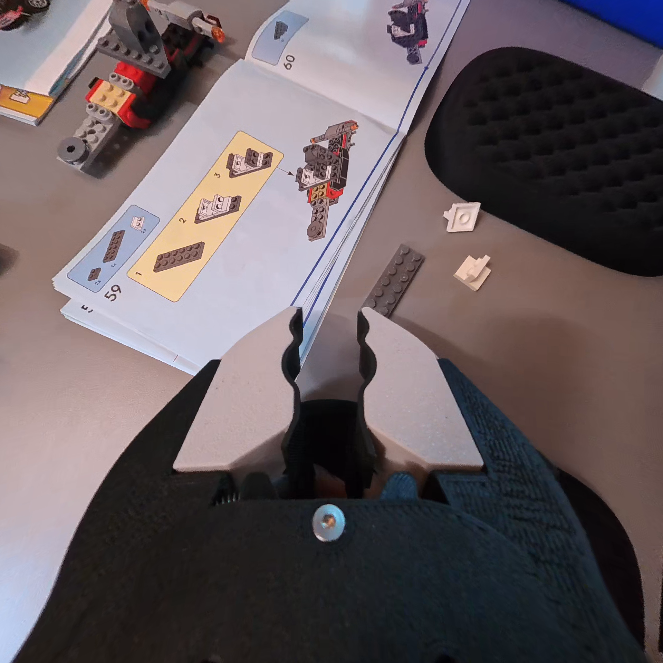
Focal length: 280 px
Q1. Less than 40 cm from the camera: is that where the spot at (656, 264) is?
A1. yep

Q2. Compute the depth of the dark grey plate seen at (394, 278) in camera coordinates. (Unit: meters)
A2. Roughly 0.165 m from the viewpoint.

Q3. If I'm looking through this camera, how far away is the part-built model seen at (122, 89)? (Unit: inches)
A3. I'd say 6.6 in.

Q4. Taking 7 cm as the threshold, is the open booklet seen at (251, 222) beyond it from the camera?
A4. yep

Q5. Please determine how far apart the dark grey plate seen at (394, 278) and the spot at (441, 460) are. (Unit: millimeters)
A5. Around 119 mm, point to point.

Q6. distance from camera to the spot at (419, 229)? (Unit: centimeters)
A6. I'd say 17.5 cm.

